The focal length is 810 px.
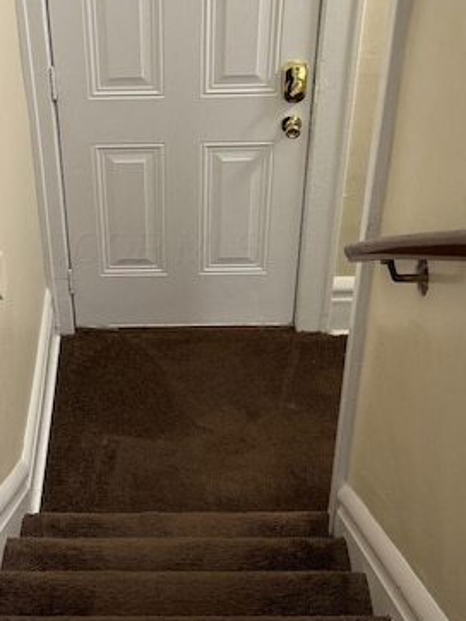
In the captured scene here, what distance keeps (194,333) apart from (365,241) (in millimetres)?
1857

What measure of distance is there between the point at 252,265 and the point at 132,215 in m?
0.54

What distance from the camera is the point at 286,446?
3.04 meters

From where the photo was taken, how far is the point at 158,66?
283 centimetres

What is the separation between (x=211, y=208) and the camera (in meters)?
3.17

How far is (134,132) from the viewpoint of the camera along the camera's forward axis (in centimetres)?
297

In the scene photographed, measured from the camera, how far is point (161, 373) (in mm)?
3296

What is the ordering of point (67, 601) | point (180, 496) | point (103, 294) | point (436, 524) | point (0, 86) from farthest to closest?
point (103, 294)
point (180, 496)
point (0, 86)
point (67, 601)
point (436, 524)

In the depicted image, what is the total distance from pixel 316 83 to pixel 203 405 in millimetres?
1279

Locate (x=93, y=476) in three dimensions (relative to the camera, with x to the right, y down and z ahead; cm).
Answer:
(-50, 58, 288)

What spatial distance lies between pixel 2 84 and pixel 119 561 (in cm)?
141

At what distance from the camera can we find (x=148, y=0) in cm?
271

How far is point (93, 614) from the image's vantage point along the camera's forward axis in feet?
6.06

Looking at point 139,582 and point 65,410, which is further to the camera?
point 65,410

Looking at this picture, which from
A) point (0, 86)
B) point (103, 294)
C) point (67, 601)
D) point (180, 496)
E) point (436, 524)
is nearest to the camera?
point (436, 524)

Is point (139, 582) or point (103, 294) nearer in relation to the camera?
point (139, 582)

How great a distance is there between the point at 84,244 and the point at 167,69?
80 centimetres

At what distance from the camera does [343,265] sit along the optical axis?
11.0ft

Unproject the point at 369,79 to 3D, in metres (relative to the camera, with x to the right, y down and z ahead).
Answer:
(0.48, -0.82, 2.88)

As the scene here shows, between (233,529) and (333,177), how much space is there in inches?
54.0

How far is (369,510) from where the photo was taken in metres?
1.92

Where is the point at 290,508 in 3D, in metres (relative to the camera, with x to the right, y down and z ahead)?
(0.18, 0.66, 2.82)

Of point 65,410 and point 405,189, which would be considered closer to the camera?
point 405,189
